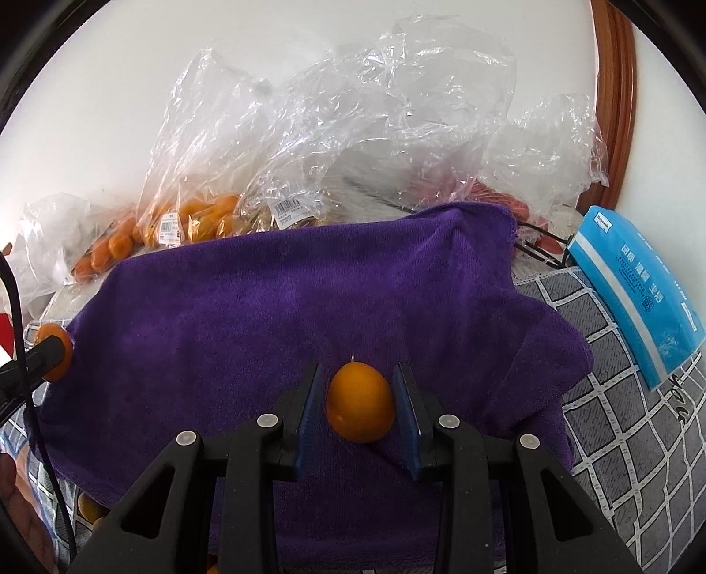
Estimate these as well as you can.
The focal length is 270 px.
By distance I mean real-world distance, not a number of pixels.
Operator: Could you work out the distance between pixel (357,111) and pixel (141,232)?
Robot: Around 308 mm.
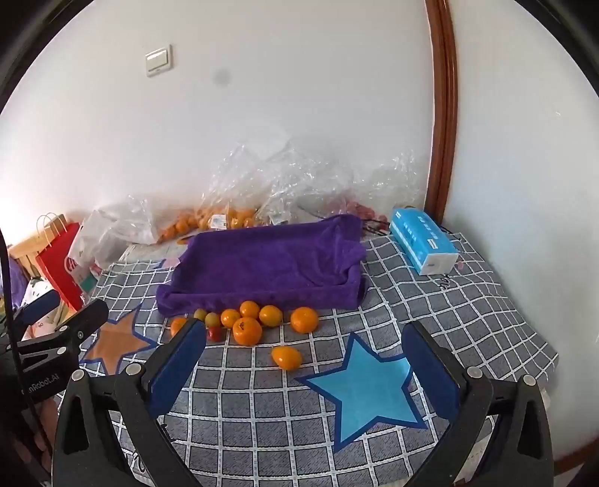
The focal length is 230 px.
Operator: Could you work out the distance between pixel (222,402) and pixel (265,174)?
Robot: Around 502 mm.
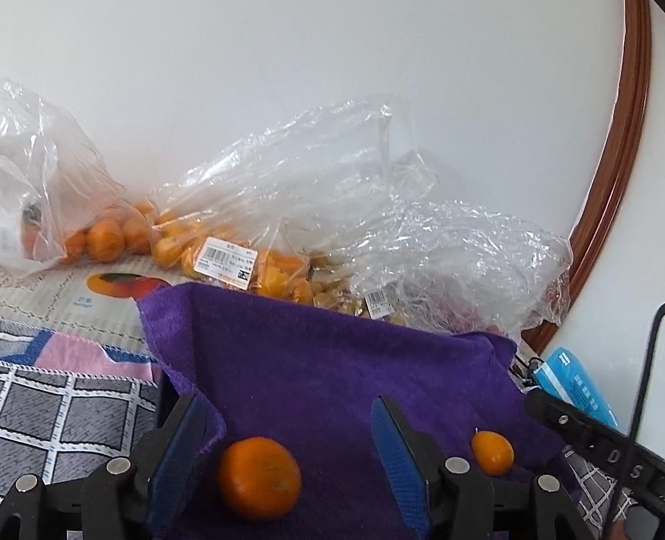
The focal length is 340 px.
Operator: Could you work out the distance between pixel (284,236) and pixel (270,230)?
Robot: Around 16 mm.
